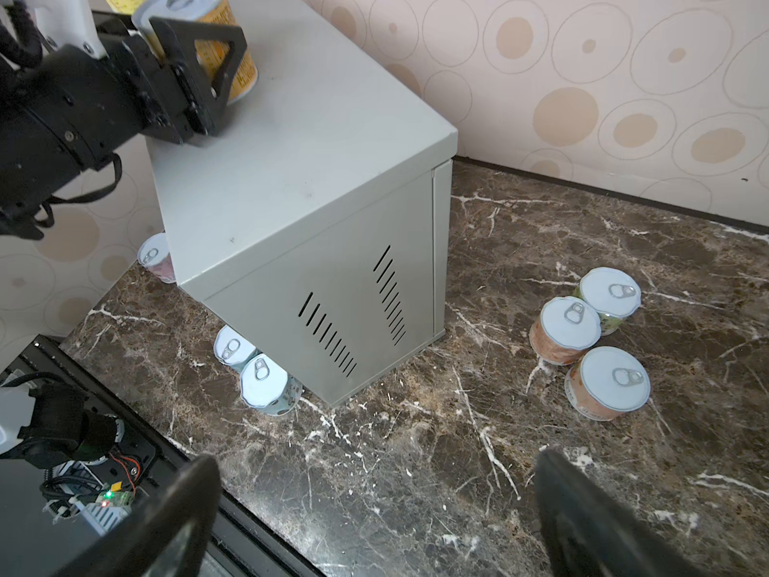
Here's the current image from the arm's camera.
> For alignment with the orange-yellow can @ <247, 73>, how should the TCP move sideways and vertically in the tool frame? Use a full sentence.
The gripper is lined up with the orange-yellow can @ <247, 73> once it moves 11.2cm to the left and 11.6cm up.
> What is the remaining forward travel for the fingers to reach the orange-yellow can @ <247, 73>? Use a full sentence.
Moving straight along its axis, the tool tip reaches the level of the orange-yellow can @ <247, 73> after 27.9cm.
